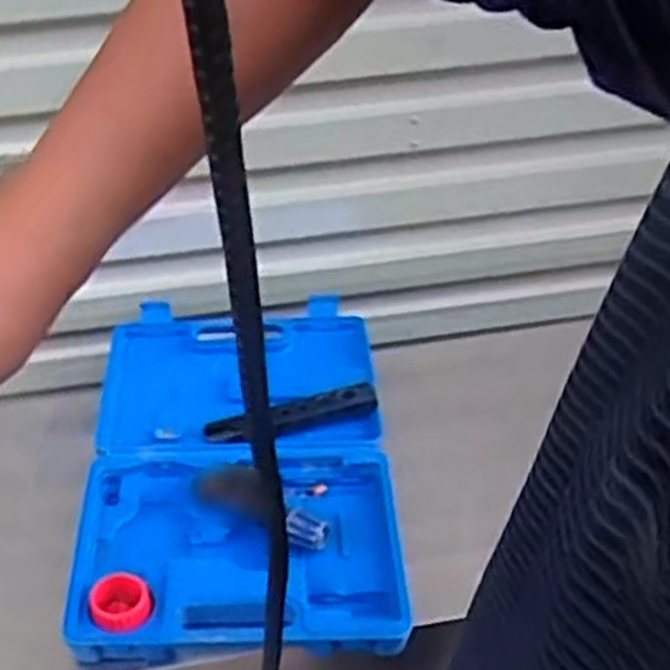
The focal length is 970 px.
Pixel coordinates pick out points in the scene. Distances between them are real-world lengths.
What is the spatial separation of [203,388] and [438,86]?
39.9 centimetres

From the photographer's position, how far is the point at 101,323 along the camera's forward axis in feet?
3.716

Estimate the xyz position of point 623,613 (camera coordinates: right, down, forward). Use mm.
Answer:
(94, 91, 314)

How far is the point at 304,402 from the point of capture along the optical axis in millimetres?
981

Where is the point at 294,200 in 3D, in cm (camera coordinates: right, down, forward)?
(-4.7, -14.4, 109.6)

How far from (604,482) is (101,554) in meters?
0.611

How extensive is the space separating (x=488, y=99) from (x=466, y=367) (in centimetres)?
35.9

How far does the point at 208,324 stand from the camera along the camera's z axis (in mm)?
1103

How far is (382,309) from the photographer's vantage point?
47.90 inches

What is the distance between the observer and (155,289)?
1.111m

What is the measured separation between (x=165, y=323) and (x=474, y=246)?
382 mm

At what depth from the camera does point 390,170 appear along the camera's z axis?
1.113 m

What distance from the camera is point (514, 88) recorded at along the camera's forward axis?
107.8 cm

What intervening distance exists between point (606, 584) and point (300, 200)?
82.0cm

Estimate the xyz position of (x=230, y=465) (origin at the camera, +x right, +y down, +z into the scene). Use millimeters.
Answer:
(-98, 123, 891)

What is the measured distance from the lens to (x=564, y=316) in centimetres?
128.4

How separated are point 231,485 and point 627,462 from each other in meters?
0.605

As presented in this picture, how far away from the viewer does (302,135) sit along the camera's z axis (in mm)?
1063
